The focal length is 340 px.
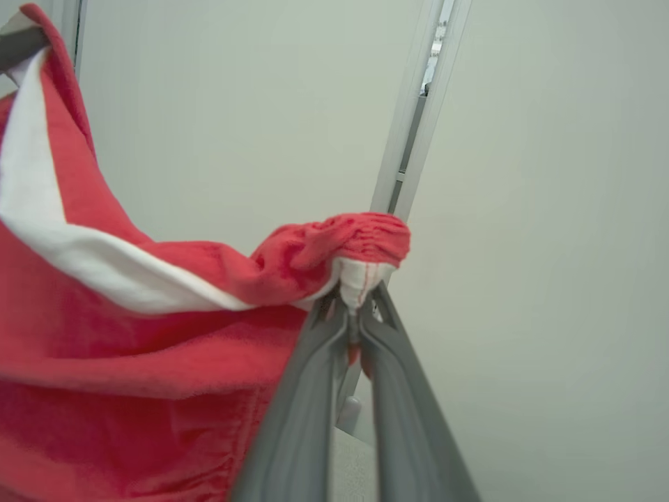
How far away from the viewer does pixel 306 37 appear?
732mm

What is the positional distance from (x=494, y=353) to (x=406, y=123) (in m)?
0.487

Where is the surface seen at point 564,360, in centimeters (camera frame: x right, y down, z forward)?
(42.8, 20.3, 62.6)

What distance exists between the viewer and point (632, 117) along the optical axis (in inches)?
21.38

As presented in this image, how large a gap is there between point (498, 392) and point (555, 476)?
0.196 metres

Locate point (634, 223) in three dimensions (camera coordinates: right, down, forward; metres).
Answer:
(0.507, -0.047, 0.560)

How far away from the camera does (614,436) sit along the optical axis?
60.8cm

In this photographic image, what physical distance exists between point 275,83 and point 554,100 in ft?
1.842

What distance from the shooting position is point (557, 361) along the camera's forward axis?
0.631m

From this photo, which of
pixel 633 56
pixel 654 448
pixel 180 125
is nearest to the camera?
pixel 633 56

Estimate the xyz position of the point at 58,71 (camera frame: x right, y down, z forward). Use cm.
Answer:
(-14.3, -9.3, 17.5)

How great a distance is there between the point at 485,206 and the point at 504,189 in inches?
1.76

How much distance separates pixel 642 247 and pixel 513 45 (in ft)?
1.361

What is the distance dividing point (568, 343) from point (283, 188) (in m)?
0.658

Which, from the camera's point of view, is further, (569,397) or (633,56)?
(569,397)

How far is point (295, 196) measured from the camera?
79.3 centimetres

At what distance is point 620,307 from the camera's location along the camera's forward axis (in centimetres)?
58.3

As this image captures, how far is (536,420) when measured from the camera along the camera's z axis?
25.89 inches

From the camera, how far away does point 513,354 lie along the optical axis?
0.659m

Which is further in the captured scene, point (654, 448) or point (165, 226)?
point (165, 226)

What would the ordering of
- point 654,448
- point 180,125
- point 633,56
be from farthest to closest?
point 180,125, point 654,448, point 633,56

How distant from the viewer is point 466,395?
703 millimetres
